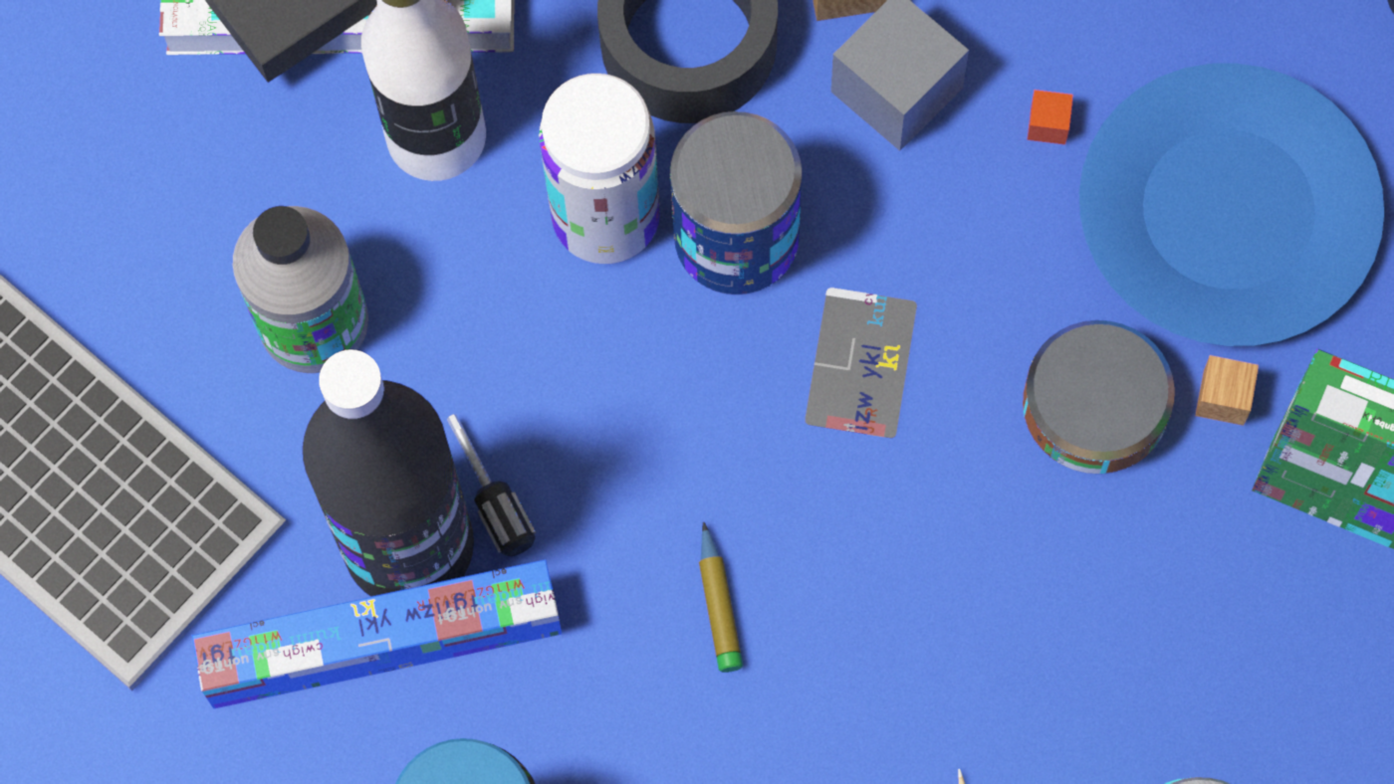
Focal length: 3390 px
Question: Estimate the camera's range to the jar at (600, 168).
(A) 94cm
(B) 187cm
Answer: (B) 187cm

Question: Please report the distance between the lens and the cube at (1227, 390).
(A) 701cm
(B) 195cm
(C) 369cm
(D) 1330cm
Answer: (B) 195cm

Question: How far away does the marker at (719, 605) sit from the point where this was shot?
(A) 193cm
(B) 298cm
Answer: (A) 193cm

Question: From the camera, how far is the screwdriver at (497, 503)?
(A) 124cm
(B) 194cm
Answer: (B) 194cm

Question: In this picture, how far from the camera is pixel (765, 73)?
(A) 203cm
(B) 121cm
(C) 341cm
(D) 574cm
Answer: (A) 203cm

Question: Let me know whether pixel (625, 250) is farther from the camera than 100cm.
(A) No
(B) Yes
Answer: (B) Yes

